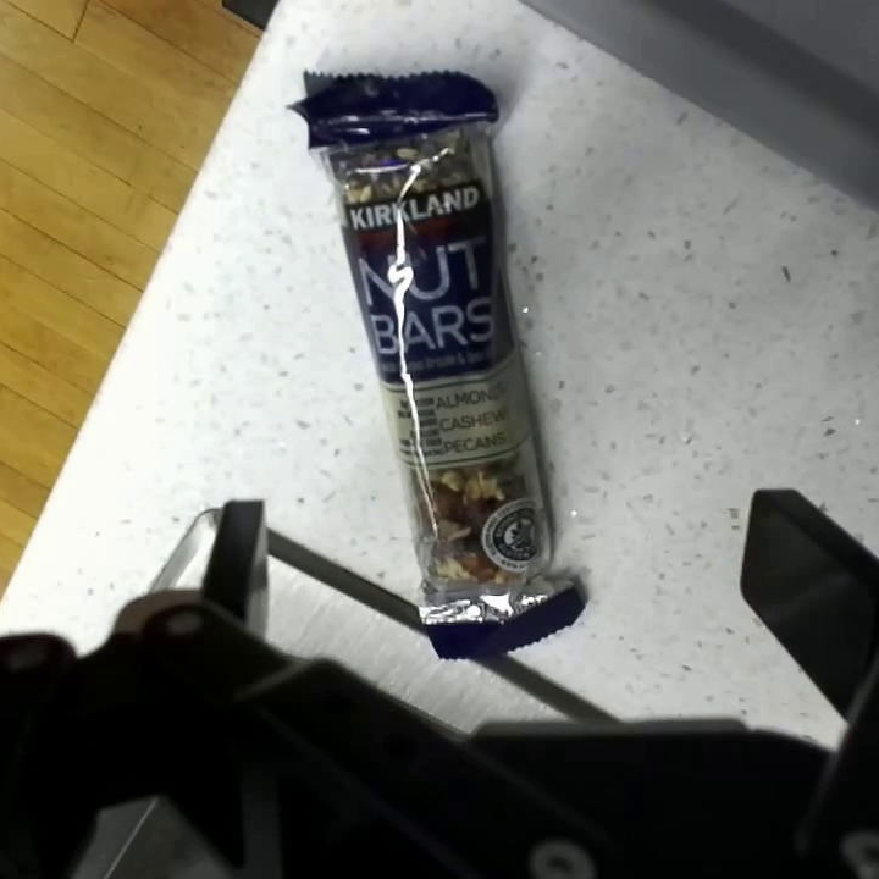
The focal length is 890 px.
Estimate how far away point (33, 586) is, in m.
0.291
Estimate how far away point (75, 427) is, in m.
1.321
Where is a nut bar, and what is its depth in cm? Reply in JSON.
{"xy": [446, 368], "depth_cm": 21.7}
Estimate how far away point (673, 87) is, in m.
0.186
